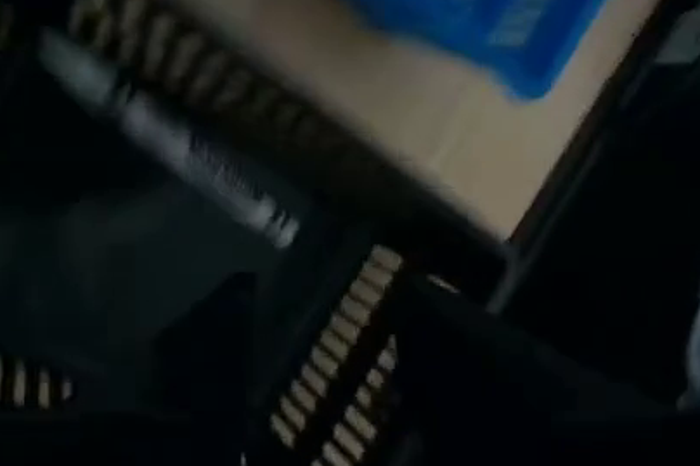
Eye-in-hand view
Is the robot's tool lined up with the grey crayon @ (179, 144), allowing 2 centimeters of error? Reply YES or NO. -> NO.
